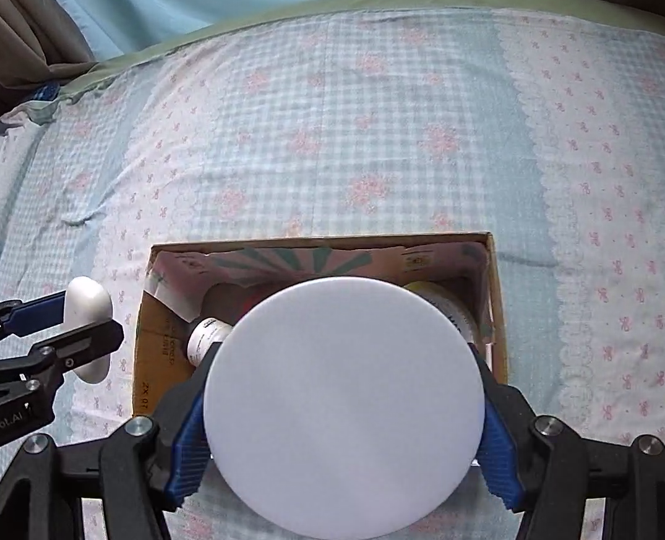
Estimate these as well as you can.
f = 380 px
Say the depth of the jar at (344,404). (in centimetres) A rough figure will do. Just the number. 8
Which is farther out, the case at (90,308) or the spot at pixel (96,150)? spot at pixel (96,150)
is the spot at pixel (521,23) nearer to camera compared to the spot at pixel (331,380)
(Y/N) N
